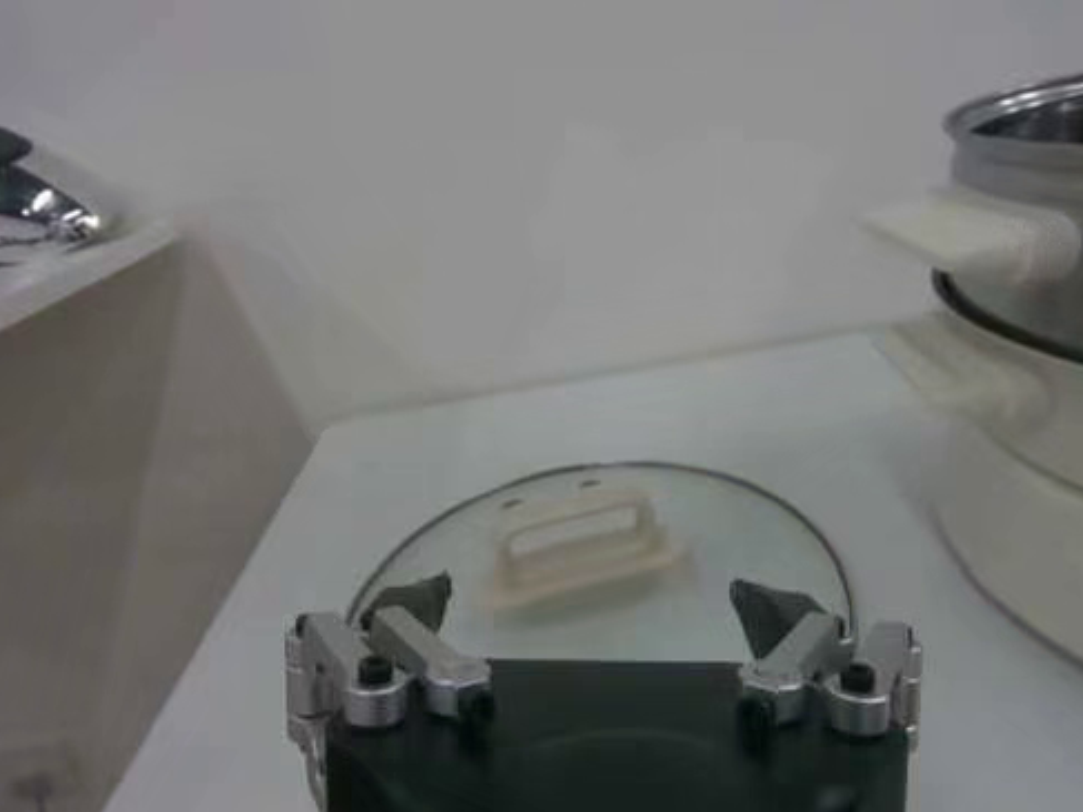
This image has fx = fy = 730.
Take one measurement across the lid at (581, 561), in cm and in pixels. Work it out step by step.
Real span ≈ 27.5 cm
Endpoints: (385, 561), (837, 561)
Span in pixels = 837 - 385 = 452 px
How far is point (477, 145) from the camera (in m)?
0.583
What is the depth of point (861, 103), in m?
0.571
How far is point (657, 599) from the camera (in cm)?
40.3
